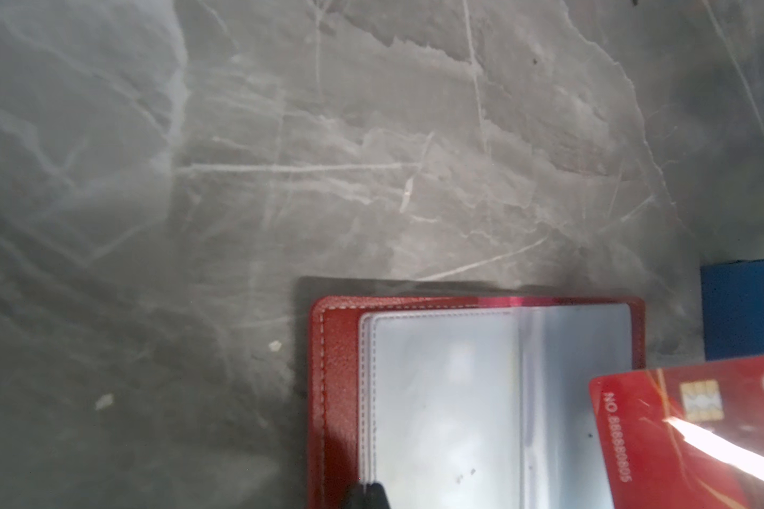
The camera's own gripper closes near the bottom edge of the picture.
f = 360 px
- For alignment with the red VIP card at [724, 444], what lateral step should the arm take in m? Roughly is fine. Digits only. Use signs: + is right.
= 0.10
